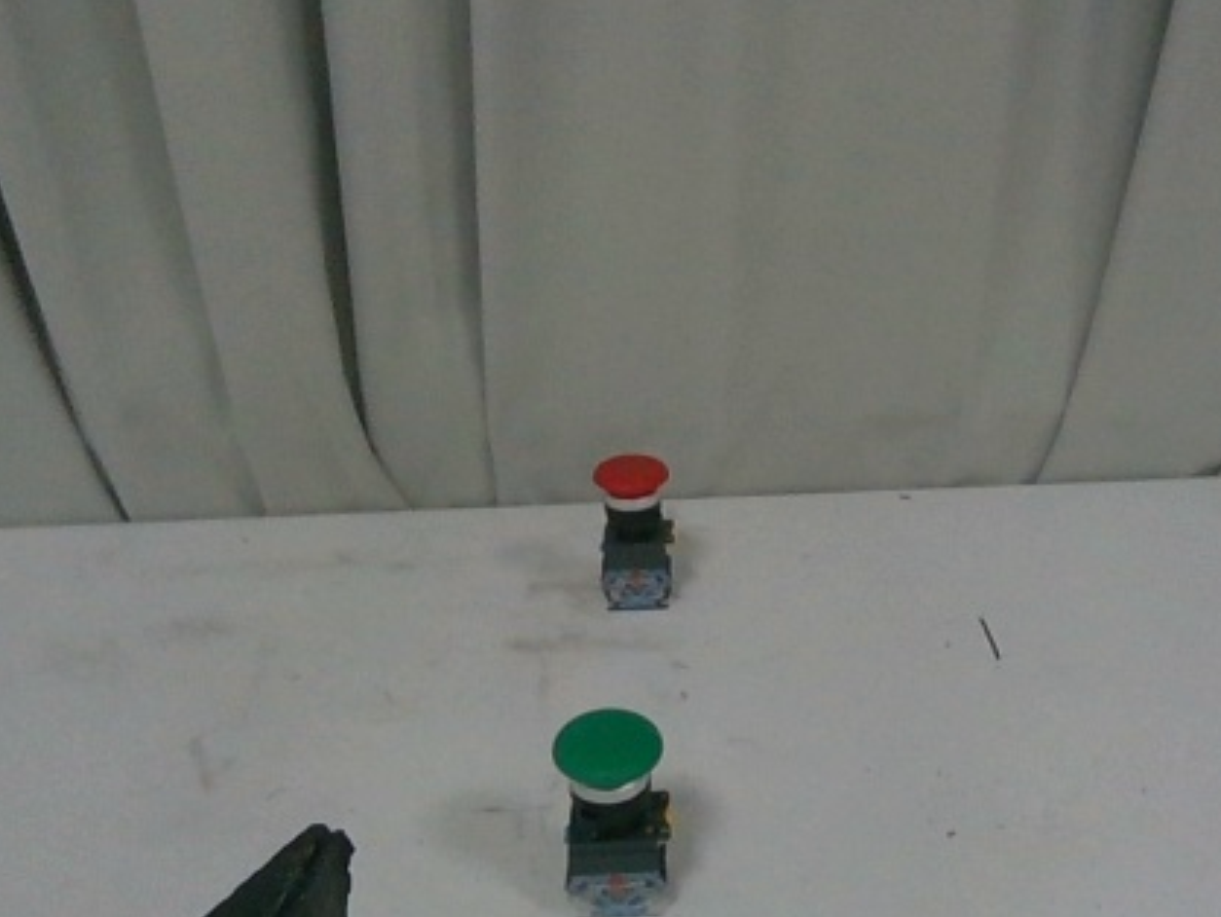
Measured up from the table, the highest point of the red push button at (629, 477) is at 7.6 centimetres.
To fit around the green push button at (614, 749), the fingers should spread 3.7 centimetres.
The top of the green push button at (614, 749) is 7.7 centimetres above the table.
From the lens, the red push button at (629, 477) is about 58.1 centimetres away.
